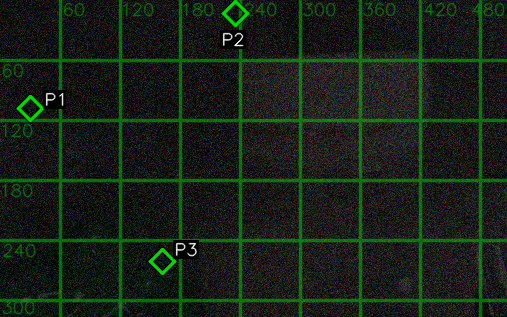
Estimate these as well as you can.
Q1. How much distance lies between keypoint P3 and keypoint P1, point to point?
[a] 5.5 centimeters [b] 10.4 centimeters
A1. [b]

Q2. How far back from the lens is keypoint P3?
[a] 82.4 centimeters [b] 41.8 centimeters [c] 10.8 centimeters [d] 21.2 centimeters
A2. [d]

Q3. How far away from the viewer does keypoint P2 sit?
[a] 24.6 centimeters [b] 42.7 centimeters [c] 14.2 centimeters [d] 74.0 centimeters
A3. [a]

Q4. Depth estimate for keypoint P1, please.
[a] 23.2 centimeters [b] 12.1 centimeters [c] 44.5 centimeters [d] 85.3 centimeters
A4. [a]

